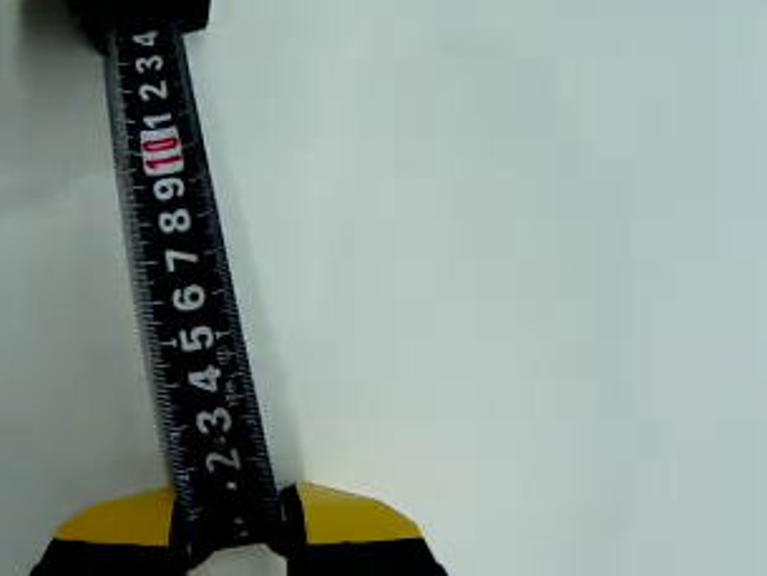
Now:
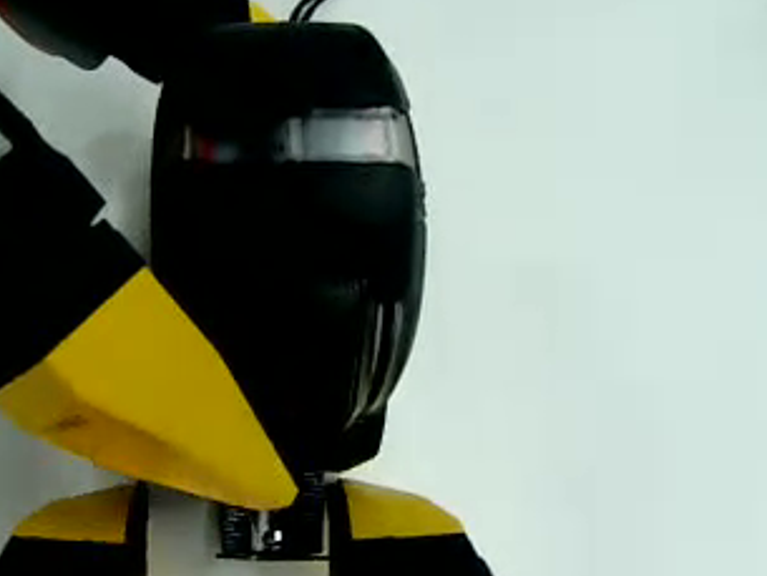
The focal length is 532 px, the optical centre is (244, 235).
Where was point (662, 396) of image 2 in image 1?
out of view
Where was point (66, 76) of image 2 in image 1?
out of view
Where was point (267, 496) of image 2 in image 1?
out of view
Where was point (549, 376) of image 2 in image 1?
out of view
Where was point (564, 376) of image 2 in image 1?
out of view
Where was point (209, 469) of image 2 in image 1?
out of view
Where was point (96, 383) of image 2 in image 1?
out of view
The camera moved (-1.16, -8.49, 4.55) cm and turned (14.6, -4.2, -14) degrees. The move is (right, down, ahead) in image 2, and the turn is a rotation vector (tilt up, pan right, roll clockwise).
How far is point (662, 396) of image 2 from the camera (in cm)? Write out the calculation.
Same point in image 1: out of view, so can't triangulate
Depth ≈ 13.0 cm
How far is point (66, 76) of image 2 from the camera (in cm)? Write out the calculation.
Same point in image 1: out of view, so can't triangulate
Depth ≈ 20.6 cm
